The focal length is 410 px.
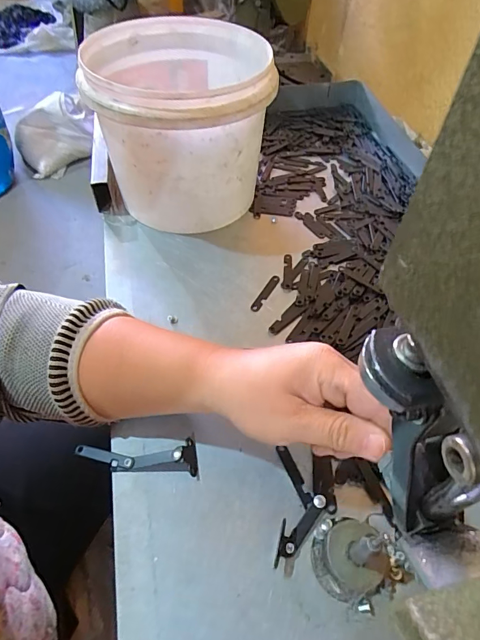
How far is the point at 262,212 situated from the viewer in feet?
1.624

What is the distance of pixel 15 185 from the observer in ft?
5.603

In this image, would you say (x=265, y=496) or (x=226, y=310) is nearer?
(x=265, y=496)

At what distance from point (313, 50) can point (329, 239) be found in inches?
99.47

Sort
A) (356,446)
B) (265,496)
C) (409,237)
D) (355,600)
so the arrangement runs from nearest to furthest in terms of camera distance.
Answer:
(409,237) → (356,446) → (355,600) → (265,496)

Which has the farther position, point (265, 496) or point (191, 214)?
point (191, 214)

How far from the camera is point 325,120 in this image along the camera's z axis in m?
0.614

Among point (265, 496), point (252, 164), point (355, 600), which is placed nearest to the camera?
point (355, 600)

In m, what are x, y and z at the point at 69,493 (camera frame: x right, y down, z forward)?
(-0.218, 0.221, 0.528)

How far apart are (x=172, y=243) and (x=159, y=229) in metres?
0.024

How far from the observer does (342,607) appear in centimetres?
25.6

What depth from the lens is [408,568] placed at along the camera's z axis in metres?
0.268

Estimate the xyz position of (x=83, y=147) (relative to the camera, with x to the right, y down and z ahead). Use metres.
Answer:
(-0.699, -0.771, 1.841)

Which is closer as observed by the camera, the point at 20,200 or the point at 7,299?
the point at 7,299

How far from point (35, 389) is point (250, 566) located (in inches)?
7.48

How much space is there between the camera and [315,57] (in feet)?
8.144

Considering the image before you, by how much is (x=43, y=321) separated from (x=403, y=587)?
303 mm

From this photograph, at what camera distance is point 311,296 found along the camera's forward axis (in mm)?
402

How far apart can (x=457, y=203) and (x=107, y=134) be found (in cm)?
40.1

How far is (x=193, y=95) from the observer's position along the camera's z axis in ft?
1.112

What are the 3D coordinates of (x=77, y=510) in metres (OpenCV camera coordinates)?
(-0.205, 0.241, 0.524)

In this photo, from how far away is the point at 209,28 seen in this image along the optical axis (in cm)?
44.3

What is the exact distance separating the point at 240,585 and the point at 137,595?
0.212 ft
